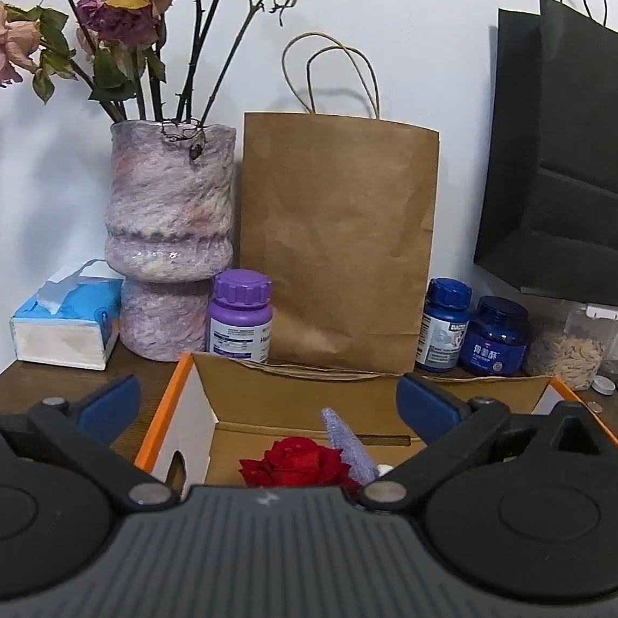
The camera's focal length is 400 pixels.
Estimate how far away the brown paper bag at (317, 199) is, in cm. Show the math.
Actual size ≈ 19.9 cm
Edge pixels: (241, 194), (433, 208)
Apparent size = √((433 - 241)² + (208 - 194)²) = 193 px
Distance = focal length × actual size / apparent size = 400 × 19.9 / 193 = 41.2 cm
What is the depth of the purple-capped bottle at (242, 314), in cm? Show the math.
Actual size ≈ 6.0 cm
Edge pixels: (207, 311), (272, 317)
Apparent size = √((272 - 207)² + (317 - 311)²) = 65 px
Distance = focal length × actual size / apparent size = 400 × 6.0 / 65 = 36.9 cm
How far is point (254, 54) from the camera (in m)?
0.402
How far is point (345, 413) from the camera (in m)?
0.306
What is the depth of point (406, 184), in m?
0.369
